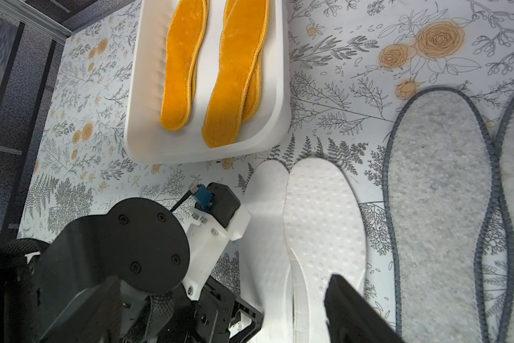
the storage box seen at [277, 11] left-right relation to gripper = Right
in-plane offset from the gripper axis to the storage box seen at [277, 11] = 2.4 inches right / 2.5 inches up
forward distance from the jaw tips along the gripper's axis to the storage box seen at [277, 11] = 10.7 inches
